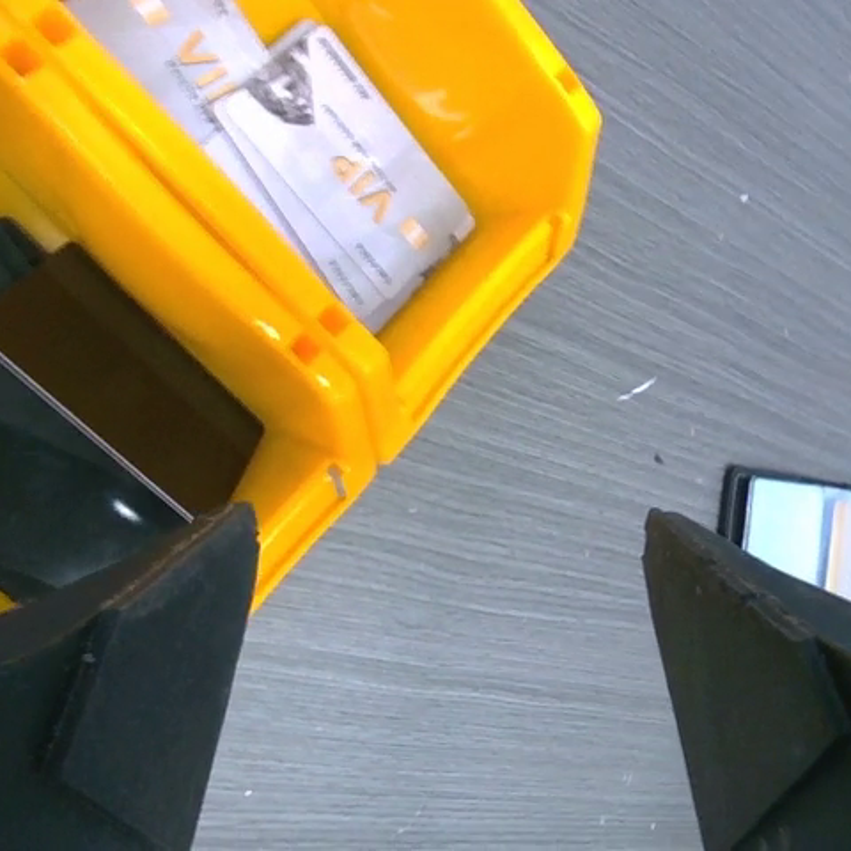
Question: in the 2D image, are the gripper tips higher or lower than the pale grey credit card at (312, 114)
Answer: Lower

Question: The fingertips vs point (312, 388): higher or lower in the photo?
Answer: Lower

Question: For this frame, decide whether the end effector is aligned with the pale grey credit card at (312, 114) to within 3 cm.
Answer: No

